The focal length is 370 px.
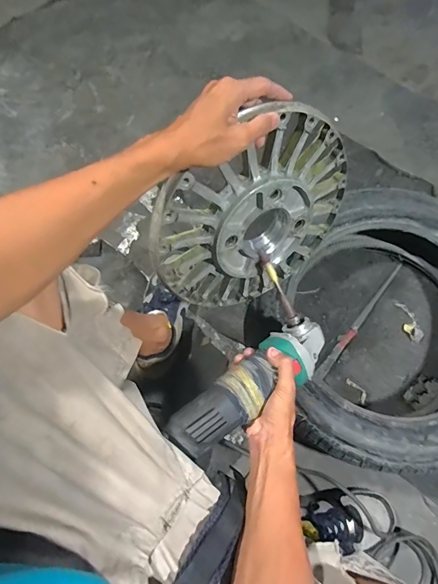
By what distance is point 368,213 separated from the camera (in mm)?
707

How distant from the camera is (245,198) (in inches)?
18.08

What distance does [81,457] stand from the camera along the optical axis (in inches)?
13.95

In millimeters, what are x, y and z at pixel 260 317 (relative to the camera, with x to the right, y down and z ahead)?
(73, 46, 652)

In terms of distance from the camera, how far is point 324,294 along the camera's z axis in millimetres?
809

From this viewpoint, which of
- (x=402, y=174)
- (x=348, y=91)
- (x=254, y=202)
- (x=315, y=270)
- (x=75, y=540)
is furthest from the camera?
(x=348, y=91)

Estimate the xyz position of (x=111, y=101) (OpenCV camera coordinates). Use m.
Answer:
(-0.297, -0.528, 1.051)

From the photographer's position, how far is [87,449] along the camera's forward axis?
0.356 metres

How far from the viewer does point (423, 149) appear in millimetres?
946

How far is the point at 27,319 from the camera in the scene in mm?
338

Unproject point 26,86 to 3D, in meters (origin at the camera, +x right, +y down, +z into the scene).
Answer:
(-0.535, -0.571, 1.060)

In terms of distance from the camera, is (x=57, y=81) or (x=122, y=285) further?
(x=57, y=81)

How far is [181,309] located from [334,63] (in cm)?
85.1

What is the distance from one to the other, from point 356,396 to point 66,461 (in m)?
0.587

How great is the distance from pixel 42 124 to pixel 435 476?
48.88 inches

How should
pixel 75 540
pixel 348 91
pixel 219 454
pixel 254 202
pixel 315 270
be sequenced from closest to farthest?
1. pixel 75 540
2. pixel 254 202
3. pixel 219 454
4. pixel 315 270
5. pixel 348 91

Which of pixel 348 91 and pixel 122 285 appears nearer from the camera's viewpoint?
pixel 122 285

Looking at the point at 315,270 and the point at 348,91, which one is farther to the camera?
the point at 348,91

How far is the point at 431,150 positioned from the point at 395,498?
82.3 centimetres

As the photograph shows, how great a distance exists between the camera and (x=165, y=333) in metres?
0.709

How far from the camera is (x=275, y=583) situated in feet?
1.136

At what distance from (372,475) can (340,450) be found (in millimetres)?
182

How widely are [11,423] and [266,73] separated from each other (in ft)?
3.577
